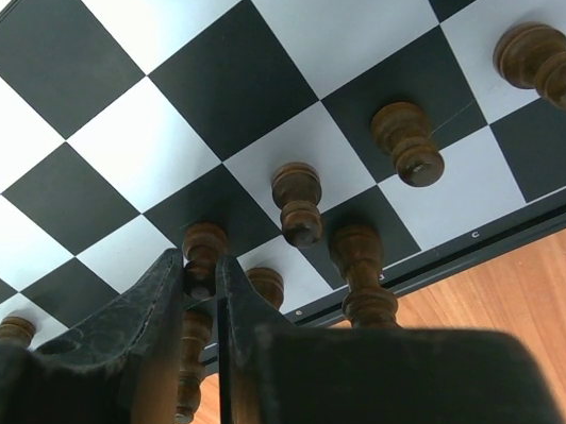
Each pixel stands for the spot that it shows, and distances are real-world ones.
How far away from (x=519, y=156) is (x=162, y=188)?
0.367 ft

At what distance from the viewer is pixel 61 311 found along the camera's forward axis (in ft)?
0.601

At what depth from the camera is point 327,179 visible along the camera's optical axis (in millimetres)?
150

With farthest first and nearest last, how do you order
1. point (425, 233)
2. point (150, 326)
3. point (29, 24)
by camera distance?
1. point (425, 233)
2. point (29, 24)
3. point (150, 326)

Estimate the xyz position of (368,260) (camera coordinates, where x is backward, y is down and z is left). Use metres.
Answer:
(-0.152, 0.016, -0.027)

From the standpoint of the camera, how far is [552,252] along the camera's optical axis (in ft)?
0.662

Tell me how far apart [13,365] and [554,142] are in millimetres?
156

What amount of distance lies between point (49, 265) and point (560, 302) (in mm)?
219

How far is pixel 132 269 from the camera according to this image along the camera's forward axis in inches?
6.69

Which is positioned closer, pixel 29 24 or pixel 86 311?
pixel 29 24

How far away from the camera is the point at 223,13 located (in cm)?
11.8

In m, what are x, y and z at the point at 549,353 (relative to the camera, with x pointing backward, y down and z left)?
(-0.241, 0.069, -0.127)

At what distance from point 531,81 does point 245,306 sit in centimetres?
9.0

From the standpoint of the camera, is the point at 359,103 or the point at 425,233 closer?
the point at 359,103

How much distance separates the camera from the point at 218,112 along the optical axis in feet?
0.440

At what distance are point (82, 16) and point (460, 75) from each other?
4.11 inches

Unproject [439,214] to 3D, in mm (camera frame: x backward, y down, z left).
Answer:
(-161, 1, -51)

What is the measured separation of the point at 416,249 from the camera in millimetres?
170

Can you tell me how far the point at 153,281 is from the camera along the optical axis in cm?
11.1

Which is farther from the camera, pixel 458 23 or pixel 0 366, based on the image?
pixel 458 23

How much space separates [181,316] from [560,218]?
0.127 m

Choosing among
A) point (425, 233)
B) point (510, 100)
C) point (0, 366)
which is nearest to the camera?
point (0, 366)

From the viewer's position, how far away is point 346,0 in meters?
0.119
